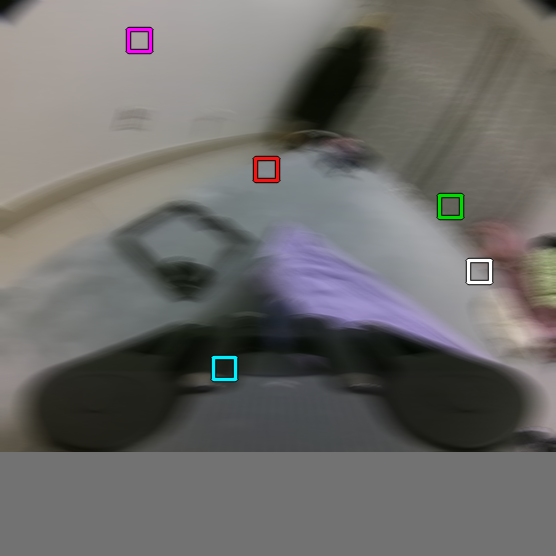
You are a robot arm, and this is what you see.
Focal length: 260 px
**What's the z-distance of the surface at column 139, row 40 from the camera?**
about 58.0 cm

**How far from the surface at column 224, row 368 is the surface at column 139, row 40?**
about 92.2 cm

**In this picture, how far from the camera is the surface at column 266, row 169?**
about 49.0 cm

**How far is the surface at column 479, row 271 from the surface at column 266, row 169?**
about 121.6 cm

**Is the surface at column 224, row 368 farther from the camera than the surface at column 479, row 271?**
no

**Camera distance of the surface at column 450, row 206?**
about 216.0 cm

